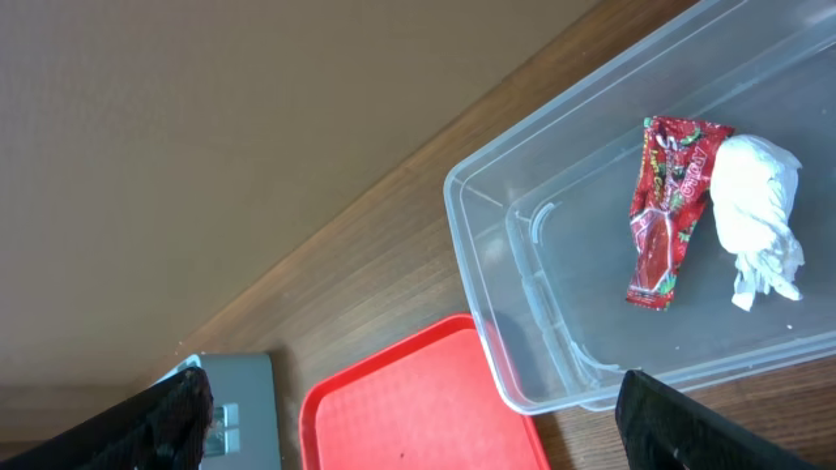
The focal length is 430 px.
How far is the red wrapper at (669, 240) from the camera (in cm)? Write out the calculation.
True size ≈ 13.4 cm
Edges: (657, 309), (690, 121)
Size in pixels = √((690 - 657)² + (309 - 121)²) = 191 px
Depth = focal length · true size / size in pixels = 430 · 13.4 / 191 = 30.2 cm
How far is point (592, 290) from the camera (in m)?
0.338
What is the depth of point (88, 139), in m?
0.385
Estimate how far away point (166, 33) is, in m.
0.322
